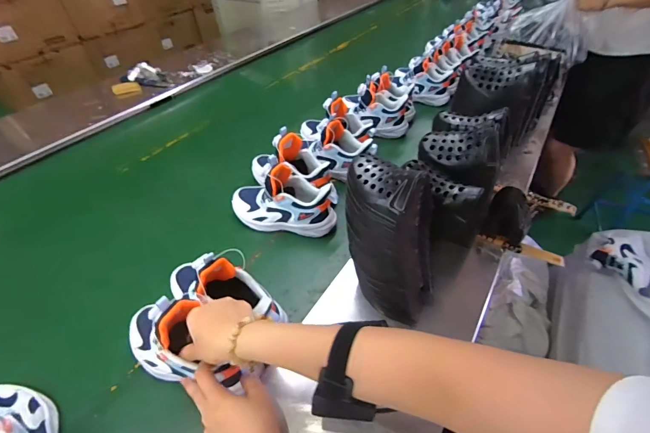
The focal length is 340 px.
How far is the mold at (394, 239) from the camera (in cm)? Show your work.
Edges: (388, 162), (388, 318)
Actual size across the view ≈ 21.7 cm
Size in pixels = 318 − 162 = 156 px
Depth = focal length × actual size / size in pixels = 340 × 21.7 / 156 = 47.3 cm
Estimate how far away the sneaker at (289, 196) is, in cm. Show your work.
Edges: (230, 201), (336, 214)
Actual size across the view ≈ 20.4 cm
Size in pixels = √((336 − 230)² + (214 − 201)²) = 107 px
Depth = focal length × actual size / size in pixels = 340 × 20.4 / 107 = 64.8 cm
